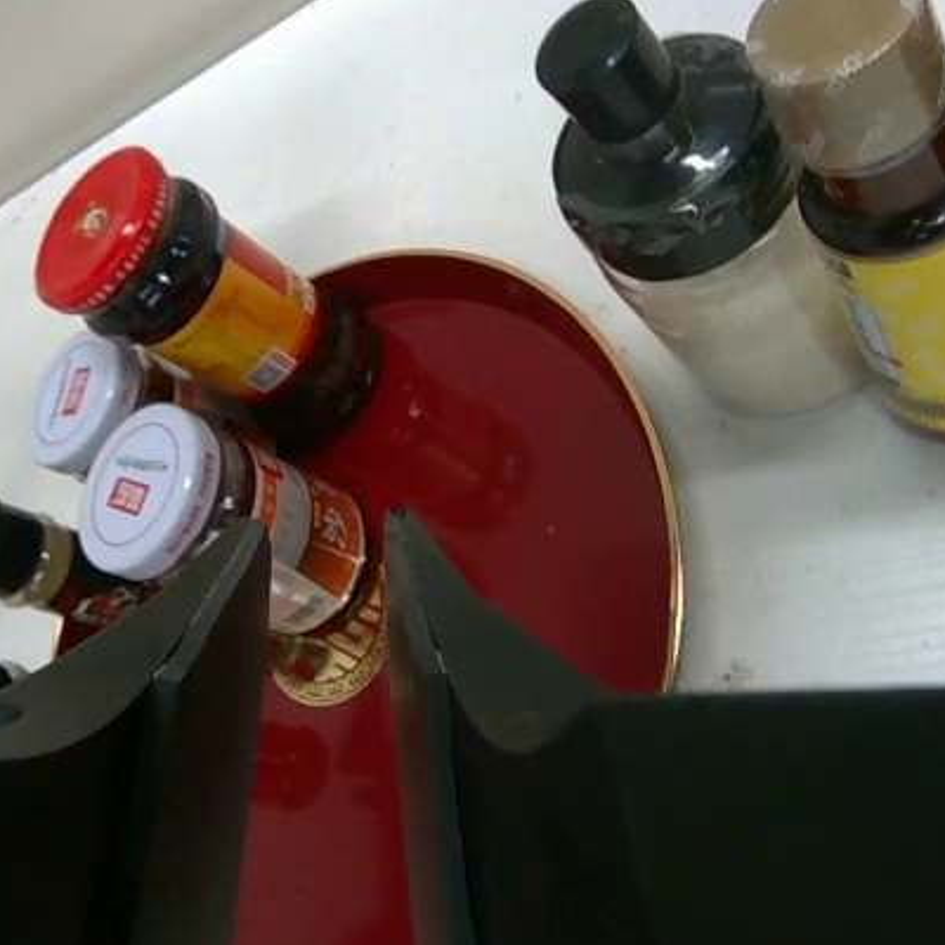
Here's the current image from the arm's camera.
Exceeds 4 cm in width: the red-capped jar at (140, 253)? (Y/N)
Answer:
Y
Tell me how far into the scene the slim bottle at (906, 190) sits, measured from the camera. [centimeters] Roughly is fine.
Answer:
The camera is 17 cm from the slim bottle at (906, 190).
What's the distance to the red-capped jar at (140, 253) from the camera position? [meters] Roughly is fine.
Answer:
It's about 0.31 m away.
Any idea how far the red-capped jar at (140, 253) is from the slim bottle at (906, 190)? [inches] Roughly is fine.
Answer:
Somewhere around 9 in.
